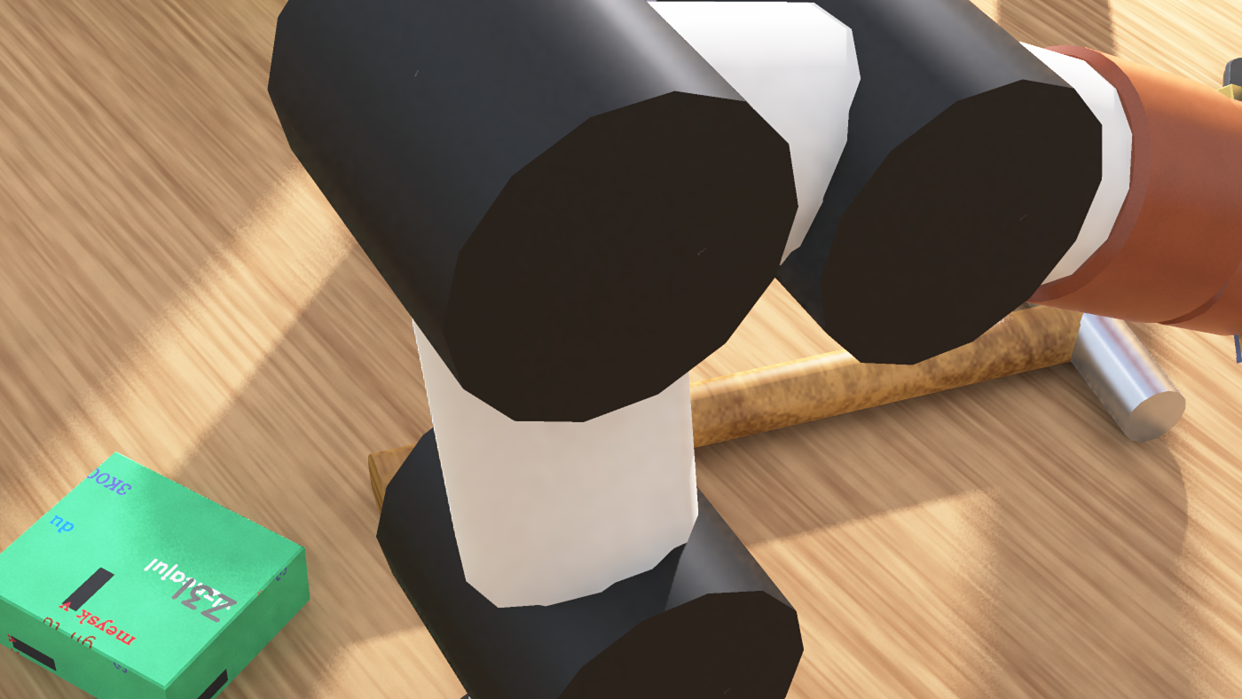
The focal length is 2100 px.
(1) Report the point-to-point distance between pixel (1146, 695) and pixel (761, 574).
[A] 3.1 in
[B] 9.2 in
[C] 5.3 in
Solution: [B]
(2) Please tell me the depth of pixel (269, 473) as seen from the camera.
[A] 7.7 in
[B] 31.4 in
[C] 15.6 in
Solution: [B]
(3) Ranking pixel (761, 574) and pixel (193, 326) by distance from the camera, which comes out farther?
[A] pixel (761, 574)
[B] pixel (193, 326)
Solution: [B]
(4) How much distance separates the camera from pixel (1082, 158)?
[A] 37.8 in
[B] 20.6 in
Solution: [B]
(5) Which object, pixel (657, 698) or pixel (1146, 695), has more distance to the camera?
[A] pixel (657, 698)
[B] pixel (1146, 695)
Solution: [B]
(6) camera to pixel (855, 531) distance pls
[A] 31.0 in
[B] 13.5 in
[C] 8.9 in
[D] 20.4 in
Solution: [A]
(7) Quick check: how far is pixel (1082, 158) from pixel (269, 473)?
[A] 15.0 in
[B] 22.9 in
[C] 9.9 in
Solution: [A]
